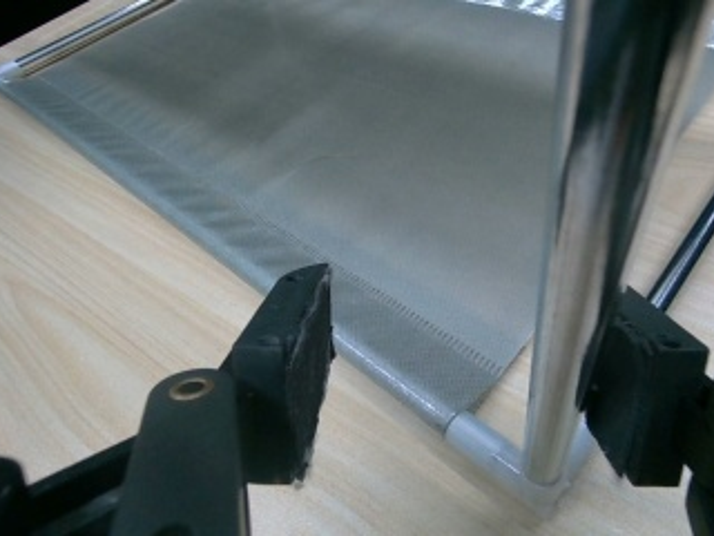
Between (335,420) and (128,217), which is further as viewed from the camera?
(128,217)

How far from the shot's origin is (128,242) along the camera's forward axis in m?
0.249

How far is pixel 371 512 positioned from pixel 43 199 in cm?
25.9

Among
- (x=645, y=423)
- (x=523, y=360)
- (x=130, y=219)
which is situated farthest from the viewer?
(x=130, y=219)

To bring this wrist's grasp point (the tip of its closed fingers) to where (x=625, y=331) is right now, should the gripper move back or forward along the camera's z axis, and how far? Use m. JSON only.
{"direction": "back", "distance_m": 0.038}

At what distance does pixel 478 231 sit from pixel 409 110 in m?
0.100

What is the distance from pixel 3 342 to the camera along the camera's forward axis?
22.5 cm

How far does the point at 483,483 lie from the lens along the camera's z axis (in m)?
0.141

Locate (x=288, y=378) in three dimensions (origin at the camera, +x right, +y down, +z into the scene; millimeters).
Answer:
(-10, 16, 73)

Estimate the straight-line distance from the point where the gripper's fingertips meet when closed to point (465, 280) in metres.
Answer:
0.080

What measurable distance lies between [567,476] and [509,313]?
0.060 meters

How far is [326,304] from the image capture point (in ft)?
0.318

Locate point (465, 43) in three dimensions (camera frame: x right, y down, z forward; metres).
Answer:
(0.069, -0.142, 0.300)

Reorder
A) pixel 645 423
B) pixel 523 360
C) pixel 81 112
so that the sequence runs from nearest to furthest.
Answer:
pixel 645 423 < pixel 523 360 < pixel 81 112

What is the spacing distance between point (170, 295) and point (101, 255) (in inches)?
2.13

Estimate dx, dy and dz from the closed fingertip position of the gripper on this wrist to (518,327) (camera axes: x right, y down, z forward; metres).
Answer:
(0.039, 0.015, 0.058)

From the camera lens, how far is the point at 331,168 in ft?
0.821

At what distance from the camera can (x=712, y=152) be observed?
0.199 meters

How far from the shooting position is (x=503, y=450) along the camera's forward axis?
0.140 metres

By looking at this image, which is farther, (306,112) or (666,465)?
(306,112)

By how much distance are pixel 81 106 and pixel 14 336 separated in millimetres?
196

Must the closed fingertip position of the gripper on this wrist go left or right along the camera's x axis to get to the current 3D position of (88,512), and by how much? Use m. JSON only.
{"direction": "left", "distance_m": 0.053}

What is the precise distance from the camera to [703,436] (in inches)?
2.56

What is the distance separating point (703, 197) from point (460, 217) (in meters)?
0.100

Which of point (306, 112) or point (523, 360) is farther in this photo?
point (306, 112)

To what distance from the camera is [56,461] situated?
18.1cm

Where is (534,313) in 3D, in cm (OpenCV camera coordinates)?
(6.5, 1.7, 17.1)
